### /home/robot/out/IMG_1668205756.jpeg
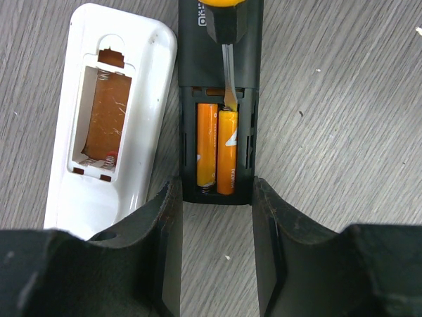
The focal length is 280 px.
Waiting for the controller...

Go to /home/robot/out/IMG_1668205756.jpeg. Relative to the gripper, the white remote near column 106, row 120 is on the left.
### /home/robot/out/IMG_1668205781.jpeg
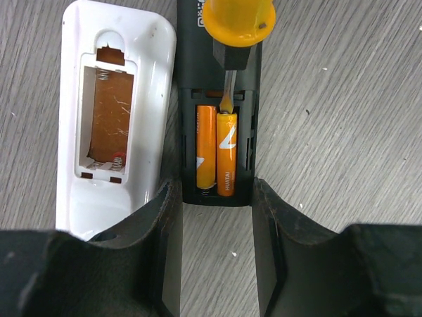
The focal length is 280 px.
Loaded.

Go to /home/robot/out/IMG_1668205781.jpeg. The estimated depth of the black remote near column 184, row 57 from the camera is 12.4 cm.
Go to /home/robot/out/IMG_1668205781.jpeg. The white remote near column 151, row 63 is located 6.9 cm from the end effector's fingertips.
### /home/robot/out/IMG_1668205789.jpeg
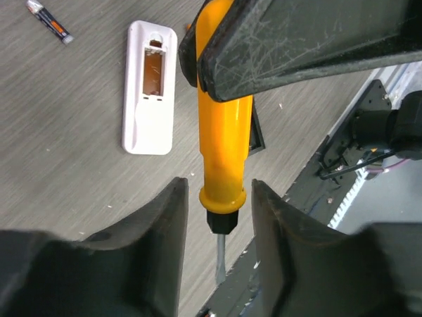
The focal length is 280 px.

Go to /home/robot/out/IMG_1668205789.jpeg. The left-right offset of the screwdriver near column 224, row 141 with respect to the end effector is 0.3 cm right.
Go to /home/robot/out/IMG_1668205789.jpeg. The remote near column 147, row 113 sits 15.3 cm from the gripper's fingertips.
